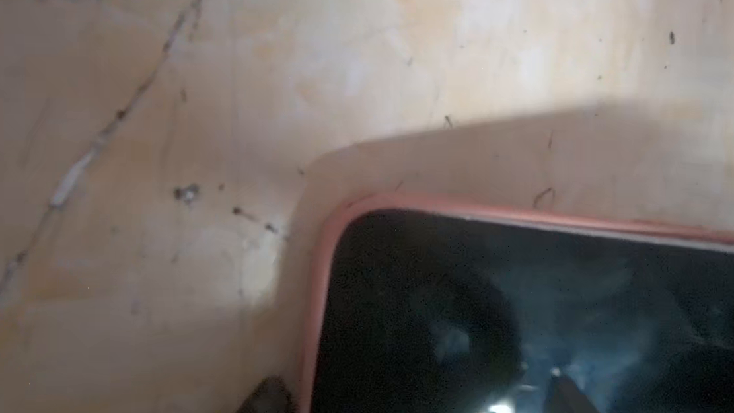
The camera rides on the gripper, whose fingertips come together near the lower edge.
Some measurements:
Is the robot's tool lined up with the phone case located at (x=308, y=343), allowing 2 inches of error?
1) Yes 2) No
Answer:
1) Yes
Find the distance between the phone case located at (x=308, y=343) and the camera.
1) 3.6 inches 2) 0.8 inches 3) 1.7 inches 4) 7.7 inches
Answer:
1) 3.6 inches
